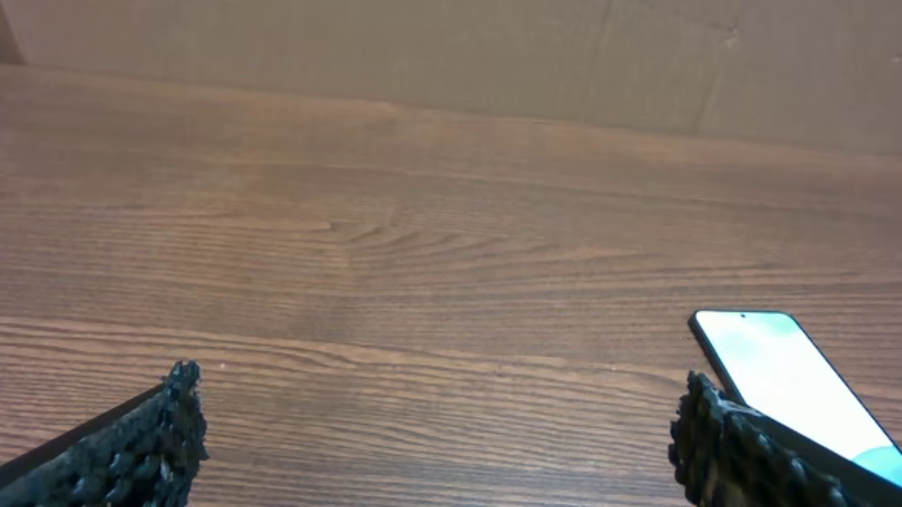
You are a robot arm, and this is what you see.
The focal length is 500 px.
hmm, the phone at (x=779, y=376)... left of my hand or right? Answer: right
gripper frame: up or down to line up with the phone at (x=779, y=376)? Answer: down
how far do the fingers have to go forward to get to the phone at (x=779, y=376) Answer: 0.167 m
